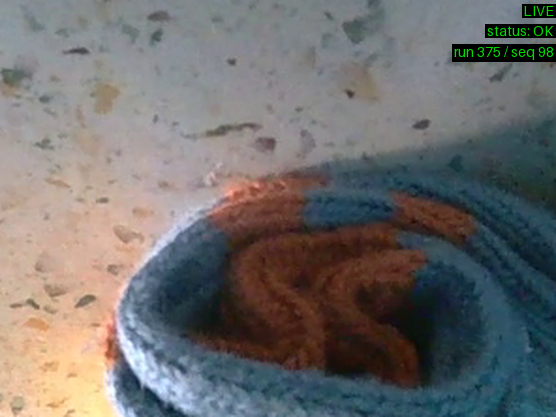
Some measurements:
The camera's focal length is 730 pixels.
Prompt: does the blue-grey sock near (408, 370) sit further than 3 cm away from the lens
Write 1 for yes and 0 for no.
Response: 1

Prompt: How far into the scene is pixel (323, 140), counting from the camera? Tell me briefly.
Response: Roughly 7.6 cm from the viewpoint.

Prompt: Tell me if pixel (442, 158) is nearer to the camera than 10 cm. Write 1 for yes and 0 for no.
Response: 1

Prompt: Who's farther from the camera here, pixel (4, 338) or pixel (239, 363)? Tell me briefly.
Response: It's pixel (4, 338).

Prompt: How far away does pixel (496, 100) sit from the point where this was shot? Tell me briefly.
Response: About 7.5 cm.

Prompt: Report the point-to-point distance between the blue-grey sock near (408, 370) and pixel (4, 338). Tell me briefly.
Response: It comes to 5.1 cm.

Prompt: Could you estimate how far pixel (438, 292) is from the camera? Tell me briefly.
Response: Depth: 7.5 cm.

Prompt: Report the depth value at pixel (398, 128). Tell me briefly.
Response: Pixel (398, 128) sits about 7.6 cm away.

